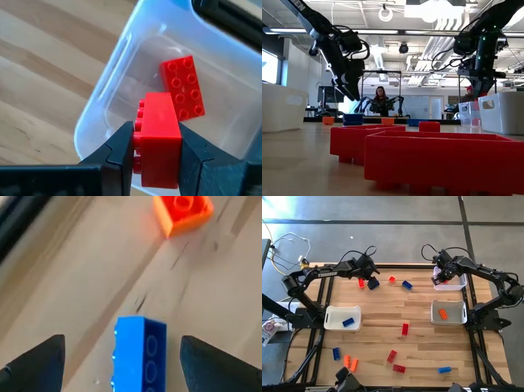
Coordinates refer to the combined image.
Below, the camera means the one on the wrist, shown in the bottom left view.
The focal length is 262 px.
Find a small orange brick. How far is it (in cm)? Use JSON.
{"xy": [183, 204], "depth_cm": 18.4}
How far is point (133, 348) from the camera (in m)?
0.15
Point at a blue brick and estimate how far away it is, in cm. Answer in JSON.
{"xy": [139, 371], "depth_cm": 14.9}
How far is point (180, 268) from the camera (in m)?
0.20
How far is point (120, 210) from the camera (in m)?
0.21
